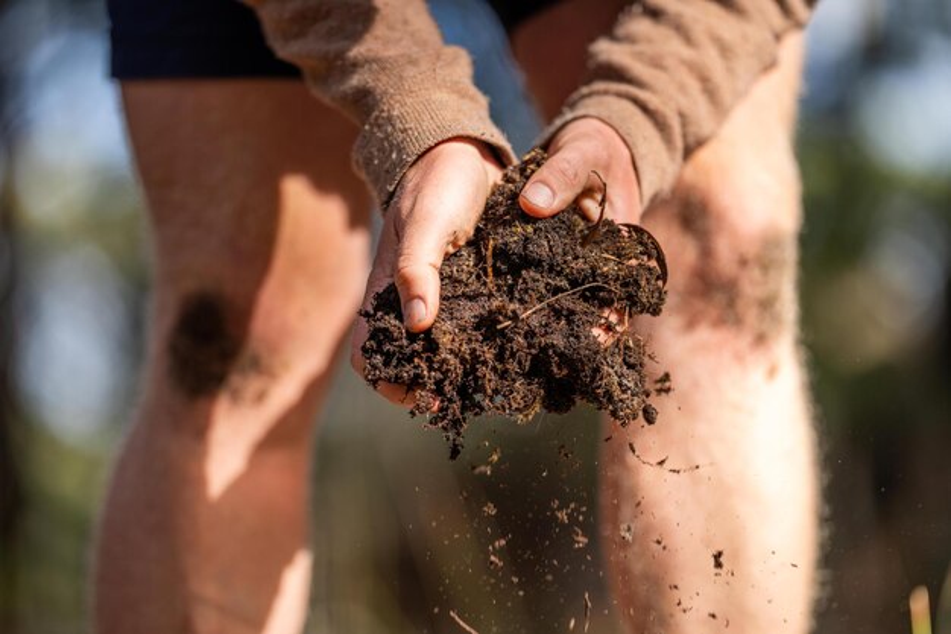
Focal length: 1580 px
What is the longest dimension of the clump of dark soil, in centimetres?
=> 16.9 cm
